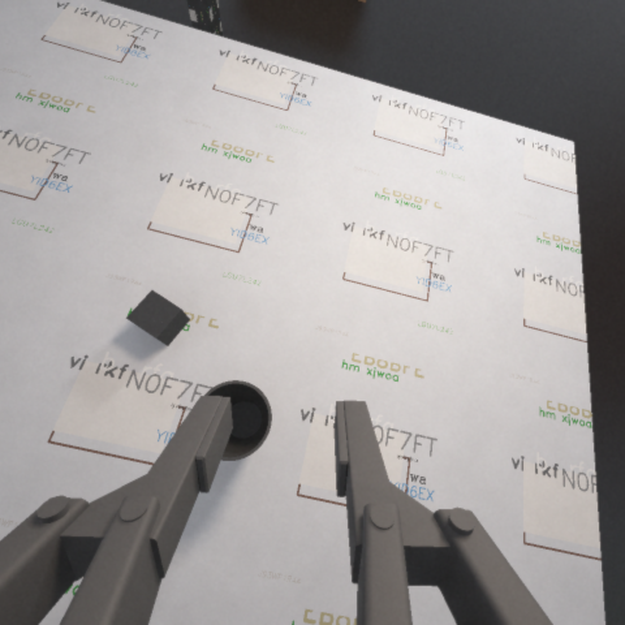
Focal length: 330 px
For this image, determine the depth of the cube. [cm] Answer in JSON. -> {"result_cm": 38.4}
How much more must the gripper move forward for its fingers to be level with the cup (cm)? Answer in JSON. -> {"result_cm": 24.0}
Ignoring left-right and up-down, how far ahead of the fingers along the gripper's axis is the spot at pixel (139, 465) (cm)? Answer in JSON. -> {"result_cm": 19.8}
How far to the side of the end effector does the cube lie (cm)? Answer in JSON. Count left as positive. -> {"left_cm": 18.2}
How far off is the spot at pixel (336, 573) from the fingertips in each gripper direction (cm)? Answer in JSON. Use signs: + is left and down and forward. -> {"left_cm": -2.7, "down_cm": 34.3, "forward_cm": 14.9}
